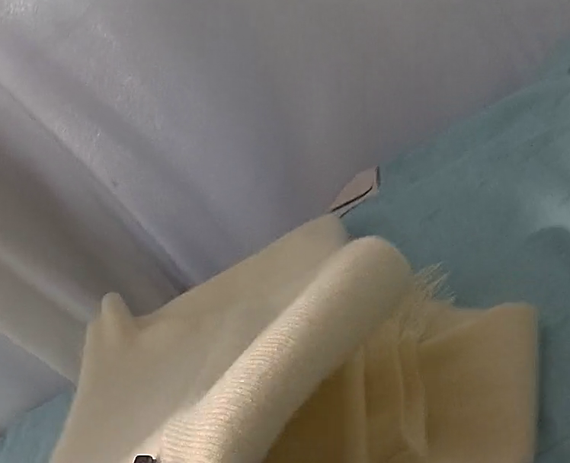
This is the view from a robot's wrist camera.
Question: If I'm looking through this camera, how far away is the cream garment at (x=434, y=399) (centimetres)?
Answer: 19.8

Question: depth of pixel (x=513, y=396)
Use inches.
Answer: 7.1

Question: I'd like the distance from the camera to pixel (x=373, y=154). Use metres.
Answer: 0.459

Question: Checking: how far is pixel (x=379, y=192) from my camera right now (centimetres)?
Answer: 35.8

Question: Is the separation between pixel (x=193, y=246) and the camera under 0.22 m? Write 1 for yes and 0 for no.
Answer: 0

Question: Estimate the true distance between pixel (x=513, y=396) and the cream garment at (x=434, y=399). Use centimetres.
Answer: 3.1

